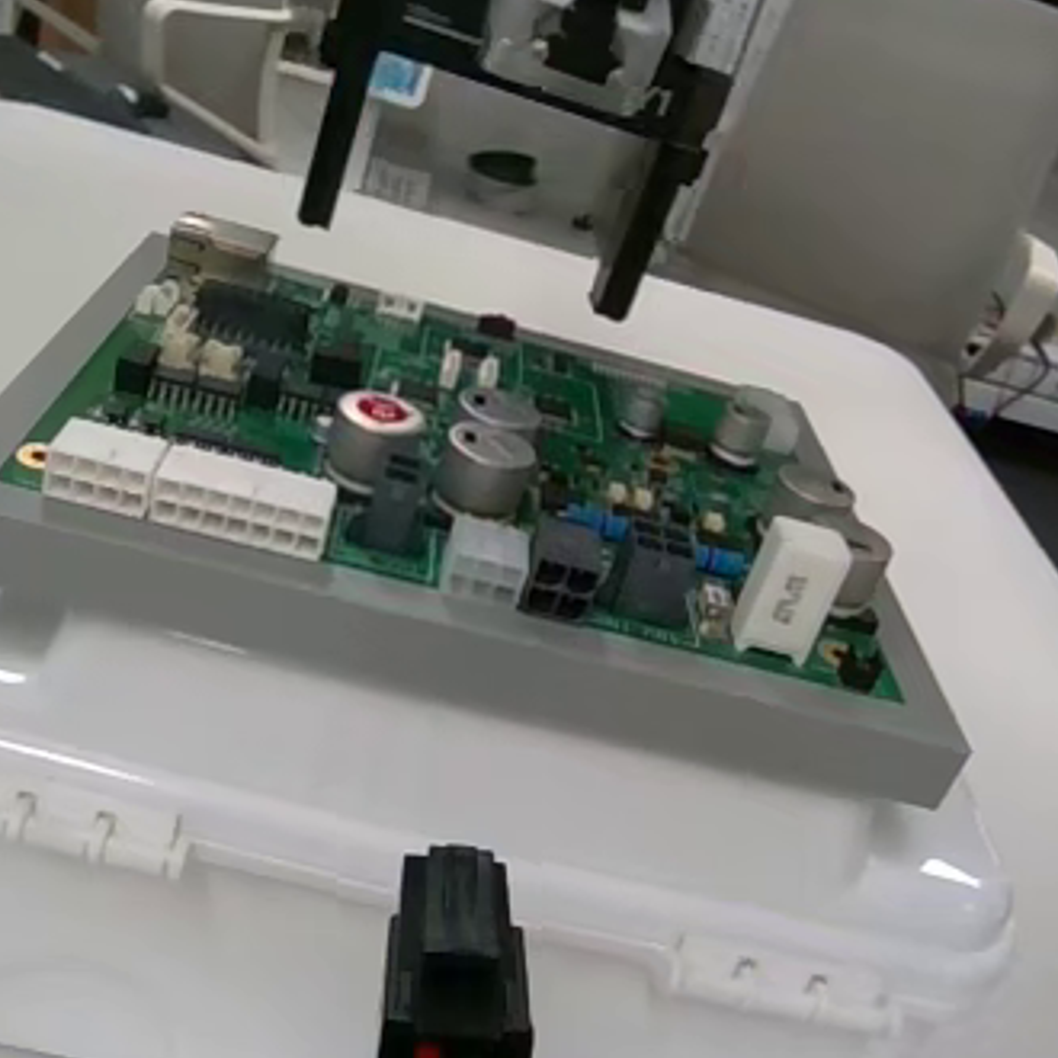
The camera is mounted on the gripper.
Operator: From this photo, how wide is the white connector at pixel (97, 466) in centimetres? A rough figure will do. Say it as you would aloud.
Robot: two centimetres
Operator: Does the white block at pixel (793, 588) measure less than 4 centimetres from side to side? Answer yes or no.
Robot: yes
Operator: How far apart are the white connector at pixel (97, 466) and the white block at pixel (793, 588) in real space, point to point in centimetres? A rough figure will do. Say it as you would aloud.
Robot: thirteen centimetres
